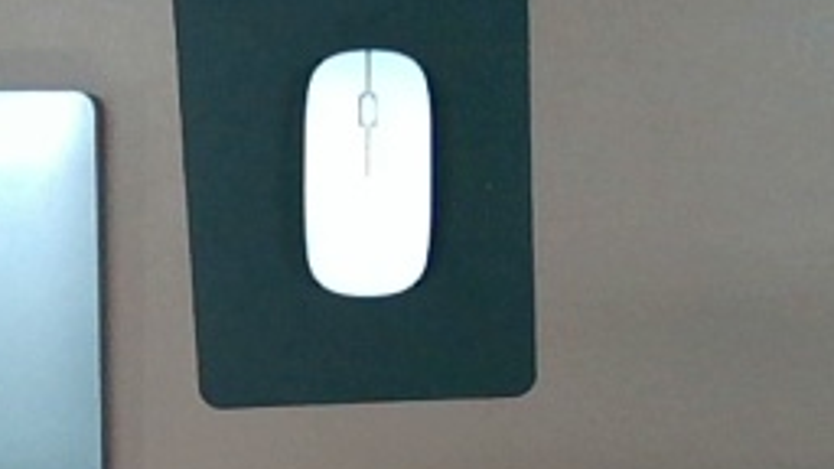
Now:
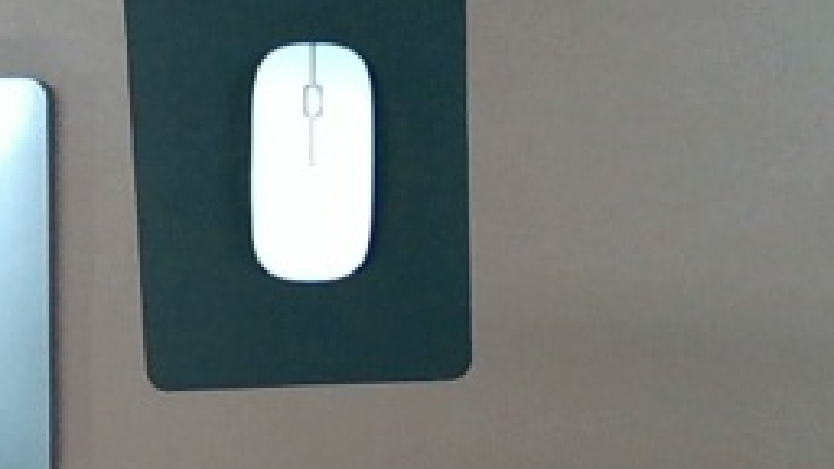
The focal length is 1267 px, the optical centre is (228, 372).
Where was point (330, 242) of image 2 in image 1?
[387, 256]
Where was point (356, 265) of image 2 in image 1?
[414, 279]
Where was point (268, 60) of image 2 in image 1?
[322, 68]
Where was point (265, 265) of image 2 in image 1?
[320, 280]
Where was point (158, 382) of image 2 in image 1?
[211, 400]
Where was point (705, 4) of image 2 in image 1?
[784, 2]
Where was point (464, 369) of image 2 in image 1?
[528, 386]
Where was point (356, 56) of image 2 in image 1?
[413, 63]
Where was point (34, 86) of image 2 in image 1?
[82, 99]
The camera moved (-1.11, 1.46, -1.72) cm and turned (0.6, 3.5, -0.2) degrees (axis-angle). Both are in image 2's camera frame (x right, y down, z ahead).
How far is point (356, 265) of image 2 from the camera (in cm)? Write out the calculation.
Match in image 1: (414, 279)
Lens distortion: small
Without the rotation = (414, 279) rotated by (-0.6, -3.5, 0.2) degrees = (336, 293)
Shift in y = 293 - 265 = 28 px
Pixels from centre = 293 - 372 = -79 px
Depth = (focal length * move down - pixels from centre * move ahead) / shift = (1267 * 1.46 - (-79) * (-1.72)) / 28 = (1849.82 - 135.88) / 28 = 1713.94 / 28 = 61.2 cm
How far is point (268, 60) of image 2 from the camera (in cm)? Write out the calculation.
Match in image 1: (322, 68)
Lens distortion: small
Without the rotation = (322, 68) rotated by (-0.6, -3.5, 0.2) degrees = (245, 83)
Shift in x = 245 - 268 = -23 px
Pixels from centre = 245 - 228 = 17 px
Depth = (focal length * move right - pixels from centre * move ahead) / shift = (1267 * (-1.11) - 17 * (-1.72)) / (-23) = (-1406.37 - (-29.24)) / (-23) = -1377.13 / (-23) = 59.9 cm
